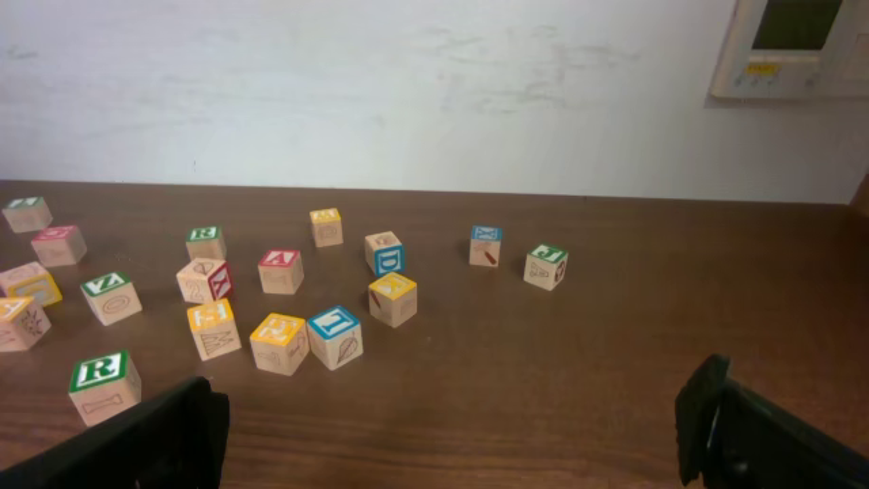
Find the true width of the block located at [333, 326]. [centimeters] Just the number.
4.3
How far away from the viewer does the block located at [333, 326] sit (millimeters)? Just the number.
331
